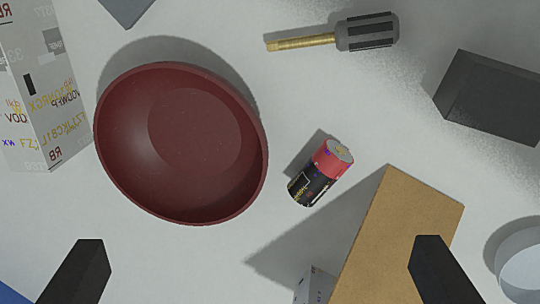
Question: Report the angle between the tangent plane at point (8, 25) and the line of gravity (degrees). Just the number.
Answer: 0

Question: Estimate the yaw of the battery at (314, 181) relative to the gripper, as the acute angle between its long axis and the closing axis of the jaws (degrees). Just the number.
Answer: 57

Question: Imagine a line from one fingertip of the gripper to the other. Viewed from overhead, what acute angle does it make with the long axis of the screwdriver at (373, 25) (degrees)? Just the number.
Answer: 10

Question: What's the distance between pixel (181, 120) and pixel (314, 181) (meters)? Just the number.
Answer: 0.141

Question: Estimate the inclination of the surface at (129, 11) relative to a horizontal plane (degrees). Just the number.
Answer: 0

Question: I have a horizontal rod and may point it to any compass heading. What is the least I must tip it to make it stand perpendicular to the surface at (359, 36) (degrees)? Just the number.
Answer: 81

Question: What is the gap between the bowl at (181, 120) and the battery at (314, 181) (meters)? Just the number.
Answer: 0.026

